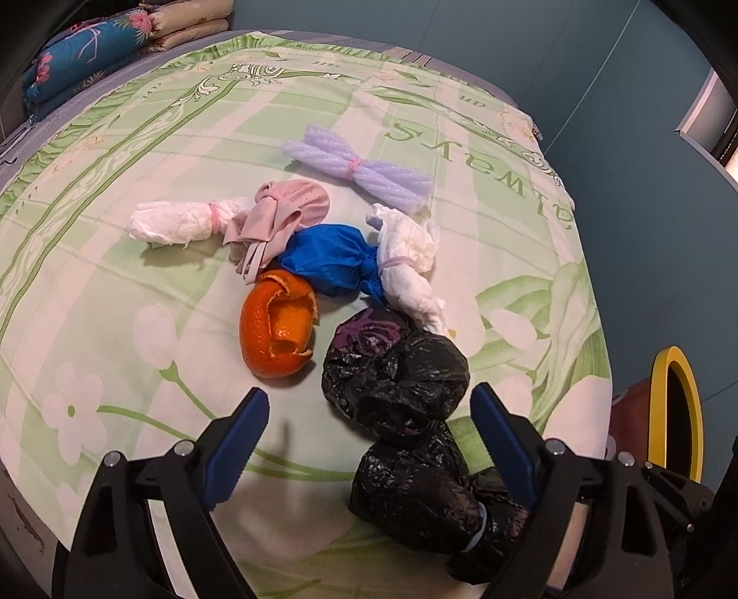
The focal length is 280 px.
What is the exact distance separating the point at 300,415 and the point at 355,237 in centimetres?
11.8

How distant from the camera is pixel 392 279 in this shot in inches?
6.37

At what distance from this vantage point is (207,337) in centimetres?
15.8

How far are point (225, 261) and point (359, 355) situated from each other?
0.130 metres

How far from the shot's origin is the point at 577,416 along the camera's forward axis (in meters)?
0.193

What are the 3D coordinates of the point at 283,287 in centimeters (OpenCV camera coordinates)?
(-4.7, -1.4, 15.1)

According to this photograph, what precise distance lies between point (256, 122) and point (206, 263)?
0.815ft

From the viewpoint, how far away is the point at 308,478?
13.4cm

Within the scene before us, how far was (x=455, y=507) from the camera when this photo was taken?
0.372 feet

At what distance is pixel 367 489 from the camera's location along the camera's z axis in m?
0.122

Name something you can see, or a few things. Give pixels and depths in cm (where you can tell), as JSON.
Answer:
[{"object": "bed", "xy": [116, 300]}, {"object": "pink cloth", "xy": [286, 217], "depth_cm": 16.1}, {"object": "orange peel", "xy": [279, 330], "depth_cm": 14.7}, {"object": "yellow-rimmed bin", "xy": [676, 410]}, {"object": "blue wad", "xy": [330, 263], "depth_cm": 16.0}]

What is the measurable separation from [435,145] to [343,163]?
18.0cm

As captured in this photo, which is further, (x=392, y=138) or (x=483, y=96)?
(x=483, y=96)

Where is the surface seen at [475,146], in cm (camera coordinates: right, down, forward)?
(17.1, -26.9, 37.6)

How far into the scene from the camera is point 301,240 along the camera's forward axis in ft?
0.544

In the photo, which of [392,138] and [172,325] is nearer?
[172,325]

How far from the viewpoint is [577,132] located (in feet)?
2.897

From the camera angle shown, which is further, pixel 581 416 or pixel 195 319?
pixel 581 416
